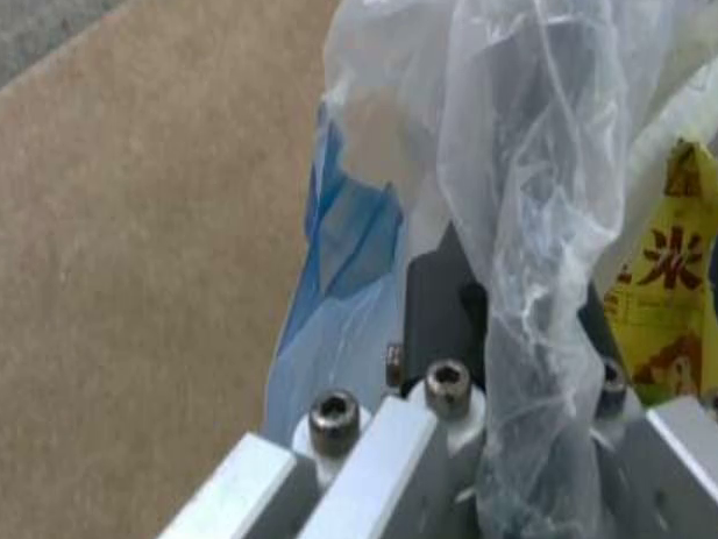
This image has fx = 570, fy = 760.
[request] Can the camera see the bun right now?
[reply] No.
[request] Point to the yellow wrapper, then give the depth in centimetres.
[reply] <672, 291>, 14.4 cm
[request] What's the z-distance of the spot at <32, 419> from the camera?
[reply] 42.1 cm.
